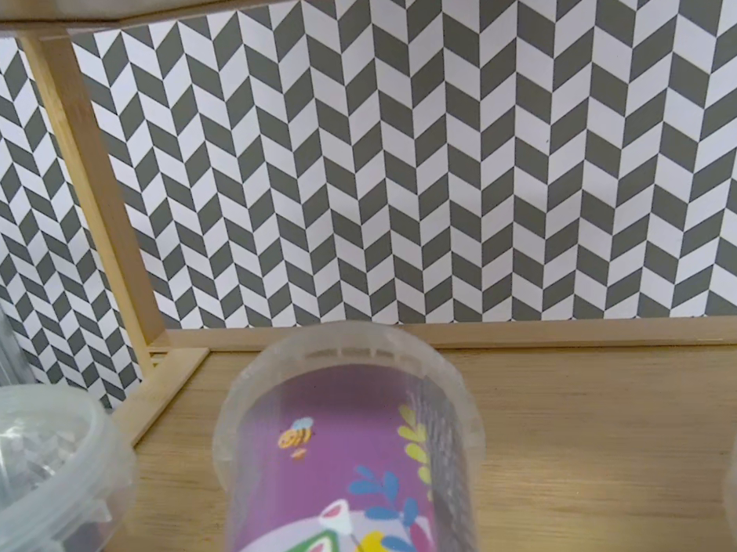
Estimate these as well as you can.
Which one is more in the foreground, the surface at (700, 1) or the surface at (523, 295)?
the surface at (700, 1)
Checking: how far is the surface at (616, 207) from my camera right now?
16.3 inches
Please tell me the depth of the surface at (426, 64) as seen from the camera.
15.6 inches
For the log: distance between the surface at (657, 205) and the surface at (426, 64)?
7.7 inches
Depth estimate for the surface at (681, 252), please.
16.5 inches
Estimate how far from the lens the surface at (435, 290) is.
18.3 inches
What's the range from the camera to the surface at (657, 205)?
16.1 inches
